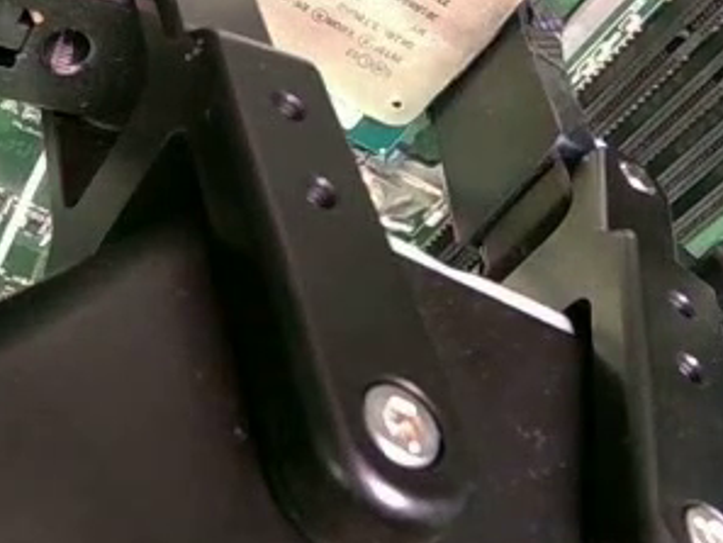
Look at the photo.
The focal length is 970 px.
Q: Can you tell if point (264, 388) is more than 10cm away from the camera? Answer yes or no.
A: No.
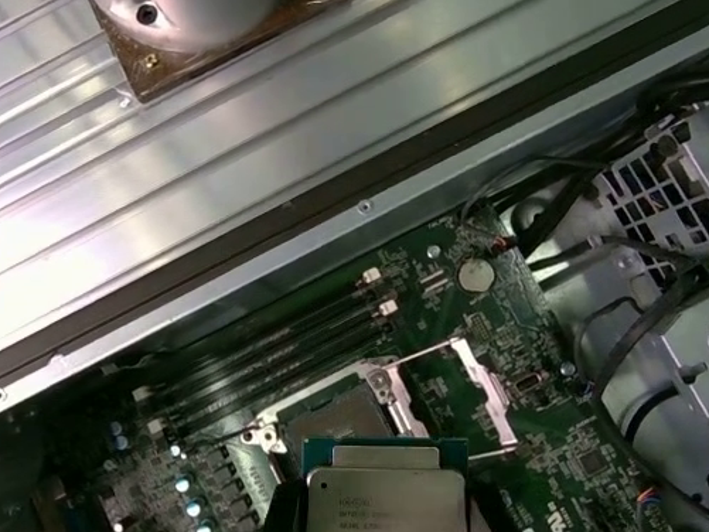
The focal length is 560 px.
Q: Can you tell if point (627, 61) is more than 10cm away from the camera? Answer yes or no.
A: Yes.
